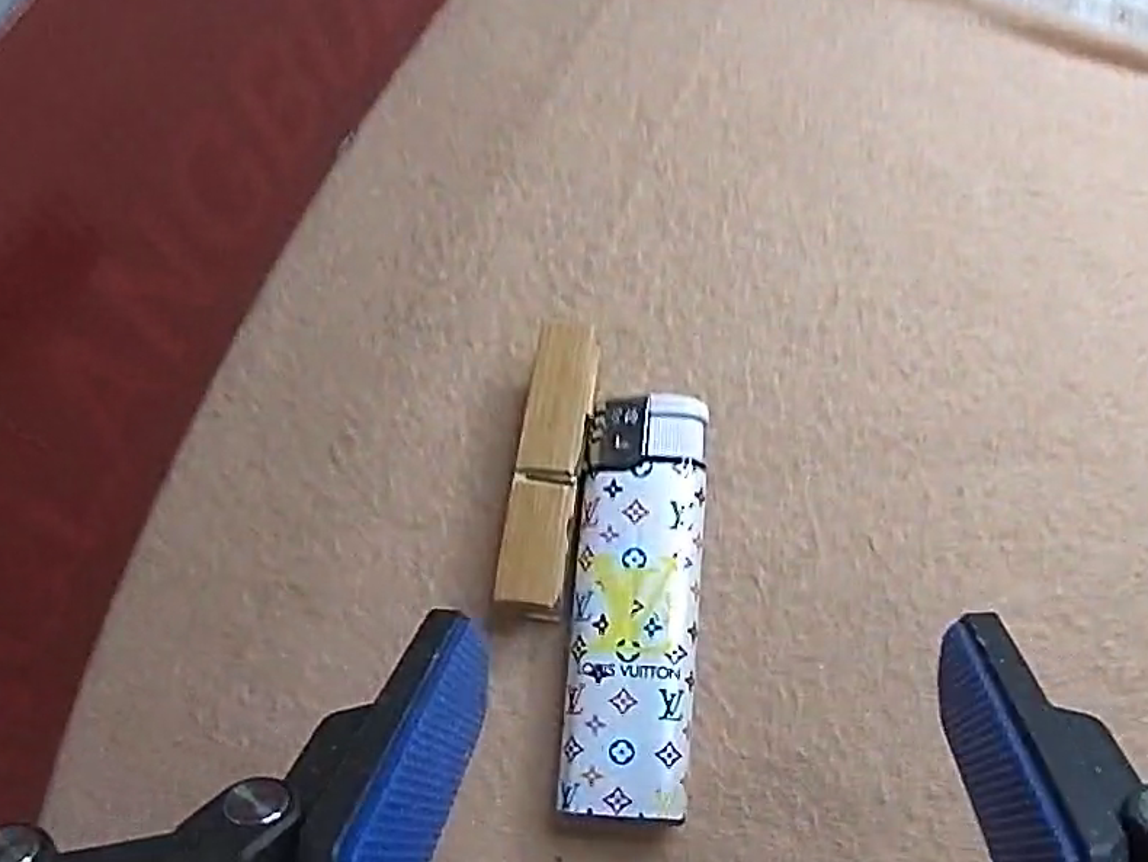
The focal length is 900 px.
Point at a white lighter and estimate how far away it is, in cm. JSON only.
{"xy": [619, 746], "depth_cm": 14.7}
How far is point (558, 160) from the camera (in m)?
0.22
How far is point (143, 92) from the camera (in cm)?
14.3
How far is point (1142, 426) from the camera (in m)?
0.18
